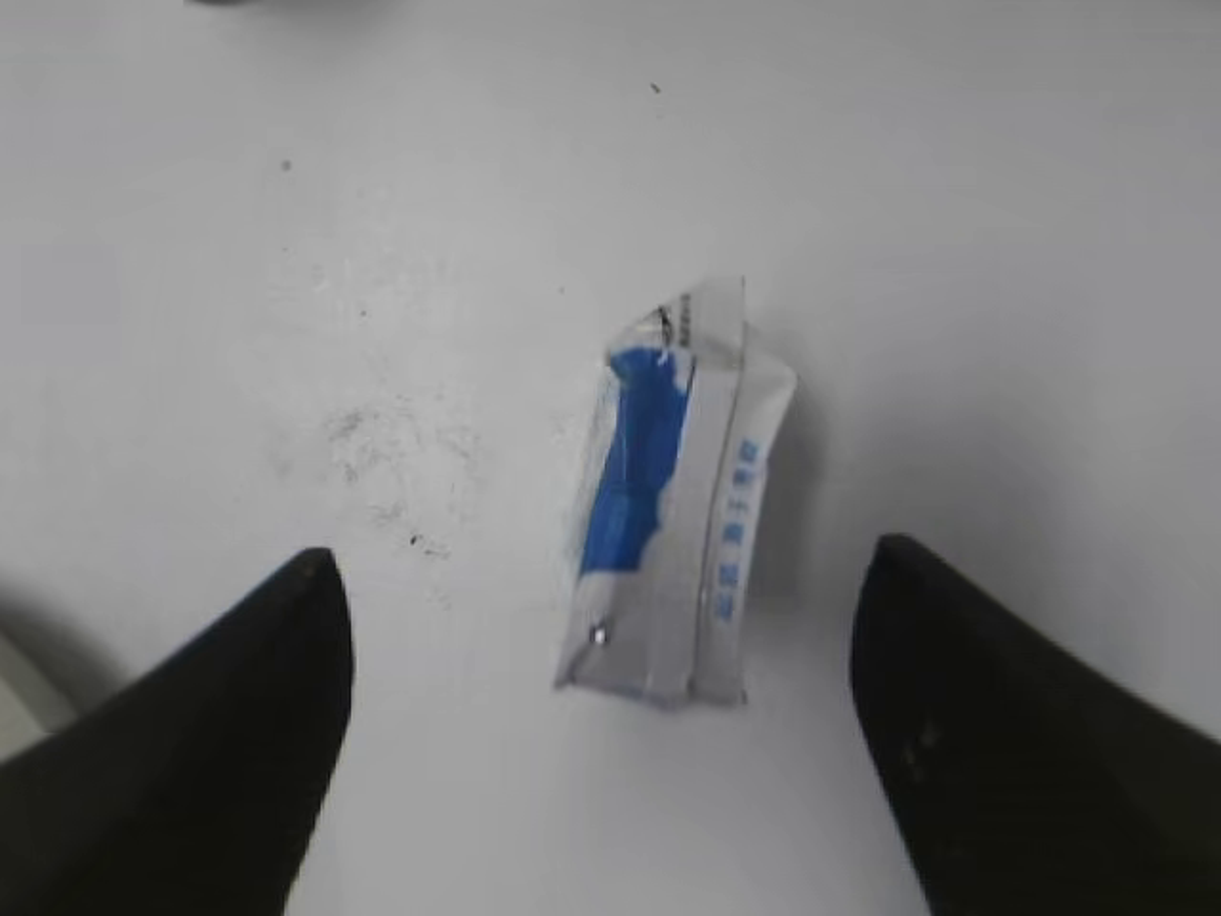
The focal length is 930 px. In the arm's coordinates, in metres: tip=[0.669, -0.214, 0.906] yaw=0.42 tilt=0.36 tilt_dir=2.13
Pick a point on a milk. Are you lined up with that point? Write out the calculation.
Milk: at (668, 504)
Where the gripper would land: (613, 549)
Gap right in the image ≈ 0.009 m
Gap up in the image ≈ 0.008 m
Image right, in the arm's axes = (cos(yaw), sin(yaw)) = (cos(0.42), sin(0.42)) = (0.913, 0.408)
Image up, in the arm's axes = (-sin(yaw), cos(yaw)) = (-0.408, 0.913)
Move = gap right · image right + gap up · image up = 0.009 · (0.913, 0.408) + 0.008 · (-0.408, 0.913) = (0.005, 0.011) m
Target = tip + move = (0.669, -0.214) + (0.005, 0.011) = (0.674, -0.203) m
Length of the move = √(0.005² + 0.011²) = 0.012 m
Lined up (within 0.02 m)? 0.012 < 0.02, so yes
